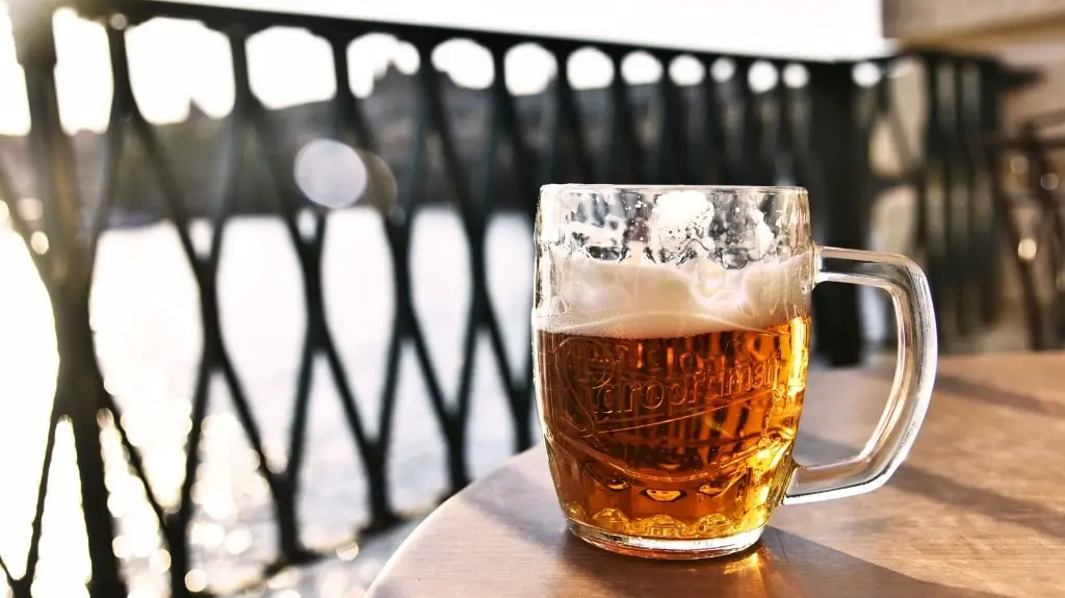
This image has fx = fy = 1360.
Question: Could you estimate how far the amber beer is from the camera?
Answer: About 465 millimetres

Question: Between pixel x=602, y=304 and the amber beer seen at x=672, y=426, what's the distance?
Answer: About 48 millimetres

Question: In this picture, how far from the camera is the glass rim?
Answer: About 454 millimetres

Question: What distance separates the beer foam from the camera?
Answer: About 458 millimetres

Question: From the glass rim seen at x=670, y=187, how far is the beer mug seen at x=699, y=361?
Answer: About 60 millimetres

